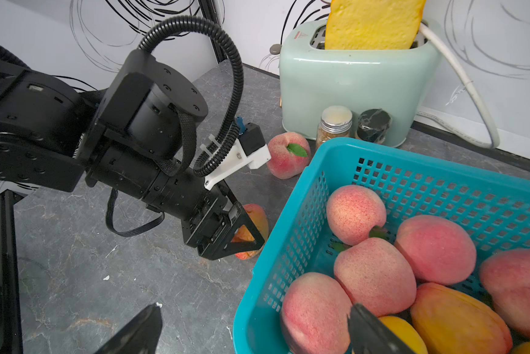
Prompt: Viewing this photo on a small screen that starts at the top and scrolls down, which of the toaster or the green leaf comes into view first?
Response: the toaster

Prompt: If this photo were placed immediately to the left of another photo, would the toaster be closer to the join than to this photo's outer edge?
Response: yes

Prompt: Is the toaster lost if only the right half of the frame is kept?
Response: no

